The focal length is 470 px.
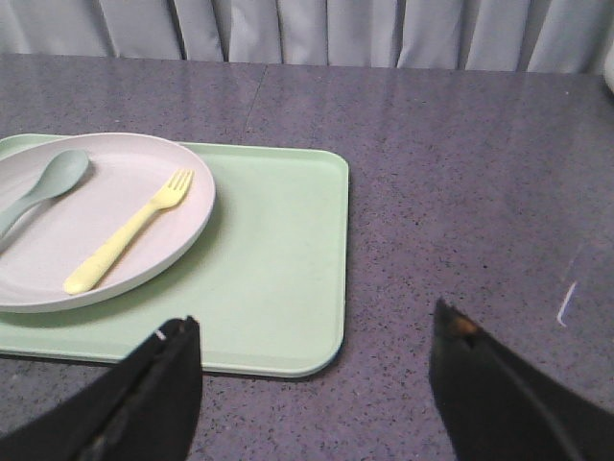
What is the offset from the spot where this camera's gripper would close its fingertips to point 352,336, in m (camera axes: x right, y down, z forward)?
(0.031, 0.050, 0.213)

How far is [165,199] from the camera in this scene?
1.421 ft

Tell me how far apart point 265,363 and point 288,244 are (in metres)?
0.117

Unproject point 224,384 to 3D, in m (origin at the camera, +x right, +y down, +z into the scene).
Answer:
(-0.050, 0.105, 0.302)

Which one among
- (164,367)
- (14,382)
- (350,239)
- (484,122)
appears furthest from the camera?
(484,122)

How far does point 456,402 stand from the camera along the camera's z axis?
0.099m

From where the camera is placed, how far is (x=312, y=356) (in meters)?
0.314

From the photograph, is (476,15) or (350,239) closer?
(350,239)

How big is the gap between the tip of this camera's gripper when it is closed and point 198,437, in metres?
0.196

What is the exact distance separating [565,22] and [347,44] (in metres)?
0.290

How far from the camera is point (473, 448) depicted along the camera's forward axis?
0.092 metres

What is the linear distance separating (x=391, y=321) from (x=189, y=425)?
251 mm

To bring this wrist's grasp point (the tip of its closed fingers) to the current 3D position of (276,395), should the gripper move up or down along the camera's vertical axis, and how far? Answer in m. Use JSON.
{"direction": "down", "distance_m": 0.078}

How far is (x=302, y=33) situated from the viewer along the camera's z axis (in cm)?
67.8

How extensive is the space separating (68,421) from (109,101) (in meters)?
0.603

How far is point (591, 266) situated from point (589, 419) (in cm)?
36.7

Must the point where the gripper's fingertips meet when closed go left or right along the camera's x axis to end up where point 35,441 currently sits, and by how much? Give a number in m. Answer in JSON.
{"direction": "left", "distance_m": 0.040}

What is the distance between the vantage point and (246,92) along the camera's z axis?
63.1 cm

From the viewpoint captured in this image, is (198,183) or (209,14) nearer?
(198,183)

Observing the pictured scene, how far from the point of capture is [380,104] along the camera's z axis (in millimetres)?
604

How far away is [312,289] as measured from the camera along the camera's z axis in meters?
0.360

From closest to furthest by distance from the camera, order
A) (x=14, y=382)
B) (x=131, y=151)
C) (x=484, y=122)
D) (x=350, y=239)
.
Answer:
(x=14, y=382), (x=350, y=239), (x=131, y=151), (x=484, y=122)

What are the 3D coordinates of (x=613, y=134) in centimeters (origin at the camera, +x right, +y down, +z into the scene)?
(35.4, -9.6, 54.5)

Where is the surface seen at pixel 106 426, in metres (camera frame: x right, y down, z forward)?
(-0.029, 0.031, 0.070)

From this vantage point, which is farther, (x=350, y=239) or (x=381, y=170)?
(x=381, y=170)

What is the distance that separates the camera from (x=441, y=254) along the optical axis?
393 millimetres

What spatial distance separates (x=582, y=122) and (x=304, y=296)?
1.408 feet
